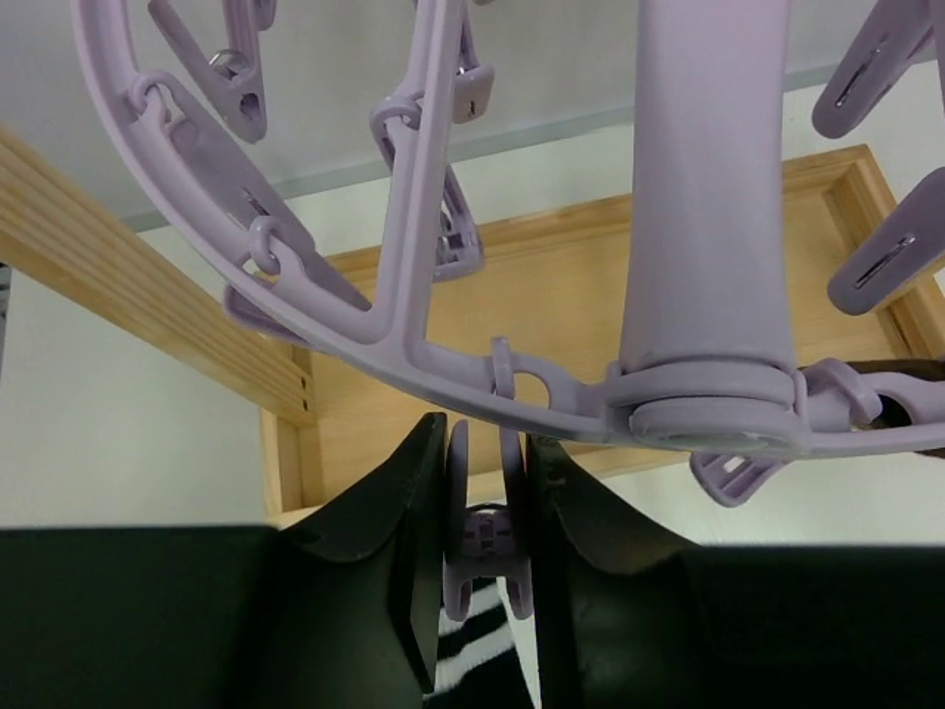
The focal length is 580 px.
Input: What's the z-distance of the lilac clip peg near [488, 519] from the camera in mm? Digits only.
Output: 116
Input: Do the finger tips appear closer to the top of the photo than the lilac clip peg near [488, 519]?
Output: yes
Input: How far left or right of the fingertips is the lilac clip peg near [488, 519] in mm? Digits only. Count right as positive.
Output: +1
